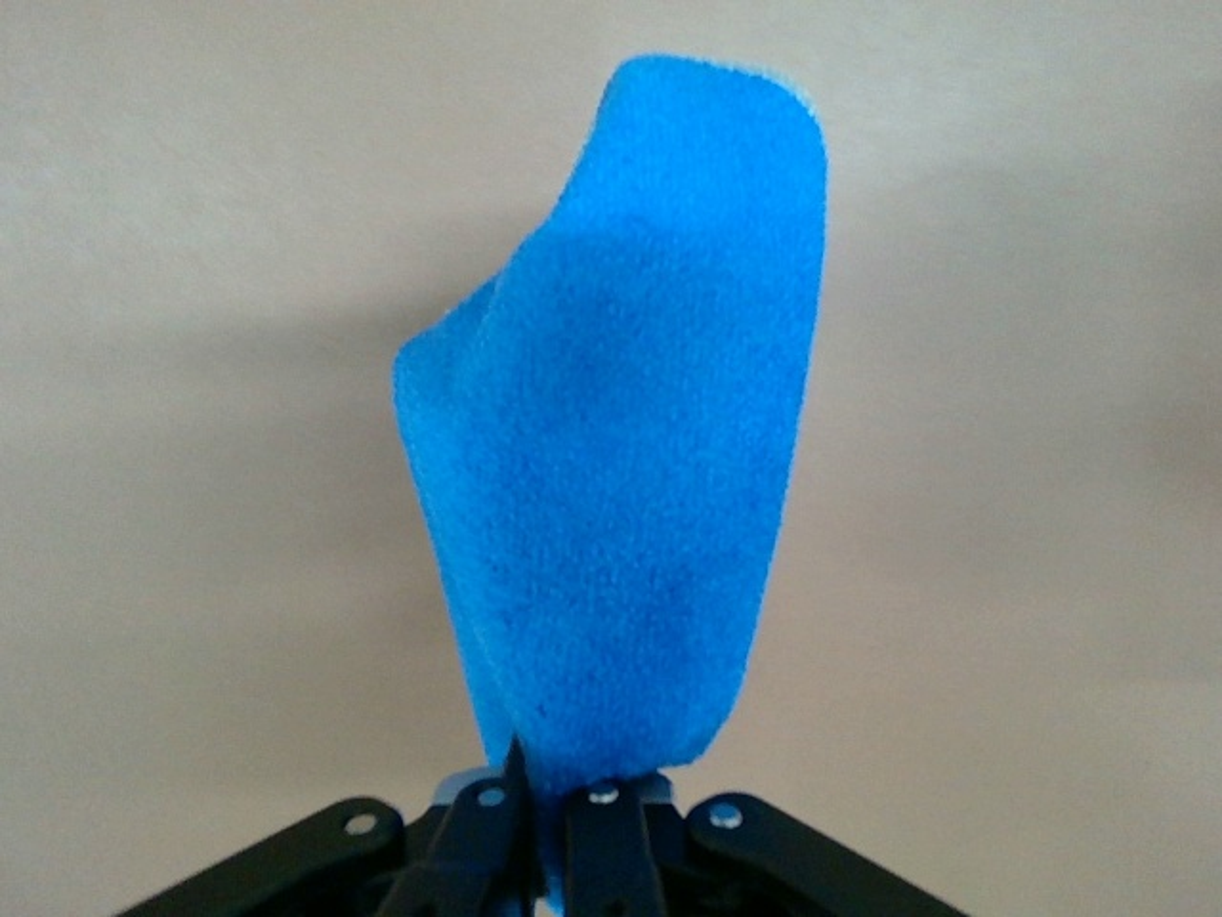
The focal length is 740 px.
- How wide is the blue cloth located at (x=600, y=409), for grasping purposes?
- 68 millimeters
